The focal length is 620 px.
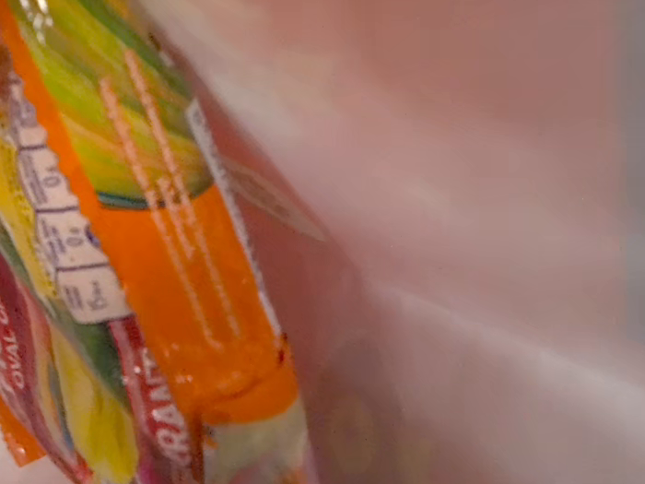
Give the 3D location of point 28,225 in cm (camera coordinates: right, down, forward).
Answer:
(-4.9, -0.2, 9.5)

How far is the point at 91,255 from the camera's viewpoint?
90 mm

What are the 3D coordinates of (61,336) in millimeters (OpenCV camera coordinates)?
(-46, 16, 103)

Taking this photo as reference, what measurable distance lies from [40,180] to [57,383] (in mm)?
41

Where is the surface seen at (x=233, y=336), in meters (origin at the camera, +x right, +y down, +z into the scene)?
(-0.014, 0.013, 0.092)

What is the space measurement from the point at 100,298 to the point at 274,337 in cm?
2.7

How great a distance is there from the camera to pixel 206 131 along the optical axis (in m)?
0.093

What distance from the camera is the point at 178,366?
8.9 centimetres

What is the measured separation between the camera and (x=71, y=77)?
0.081 m

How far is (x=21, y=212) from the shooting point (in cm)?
9.4

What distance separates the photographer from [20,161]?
90mm

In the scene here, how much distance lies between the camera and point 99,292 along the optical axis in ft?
0.301

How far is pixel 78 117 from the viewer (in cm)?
8.2

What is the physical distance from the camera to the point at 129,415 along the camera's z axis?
97 millimetres
